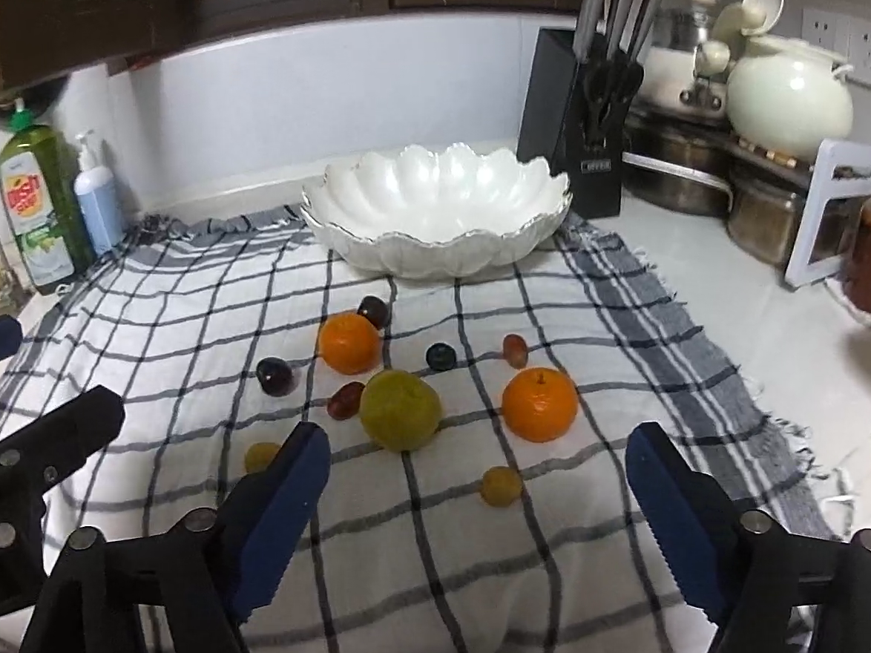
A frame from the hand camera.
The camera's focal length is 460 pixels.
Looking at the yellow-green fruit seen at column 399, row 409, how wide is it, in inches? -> roughly 1.9 in
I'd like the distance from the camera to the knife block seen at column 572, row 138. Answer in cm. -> roughly 50.2 cm
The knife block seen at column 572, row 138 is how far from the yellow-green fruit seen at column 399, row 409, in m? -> roughly 0.387 m
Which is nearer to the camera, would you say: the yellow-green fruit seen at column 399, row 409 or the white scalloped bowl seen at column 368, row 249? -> the yellow-green fruit
